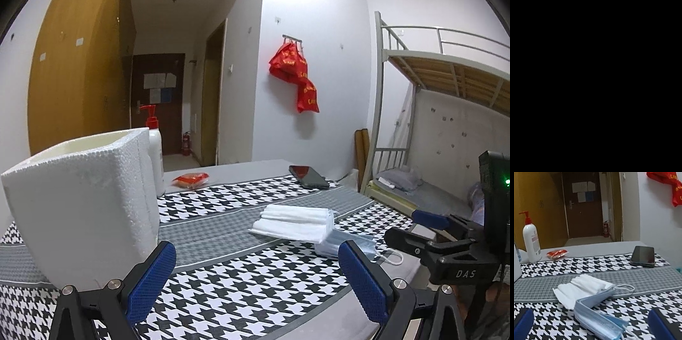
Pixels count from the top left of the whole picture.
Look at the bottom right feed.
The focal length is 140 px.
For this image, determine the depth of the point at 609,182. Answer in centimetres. Approximately 284.5 cm.
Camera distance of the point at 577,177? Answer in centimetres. Approximately 346.2 cm.
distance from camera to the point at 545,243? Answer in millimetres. About 2149 mm from the camera.
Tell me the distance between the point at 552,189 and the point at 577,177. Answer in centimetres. roughly 128.7 cm
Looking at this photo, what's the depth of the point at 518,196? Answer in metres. It's 1.281 m away.
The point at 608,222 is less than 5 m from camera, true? Yes
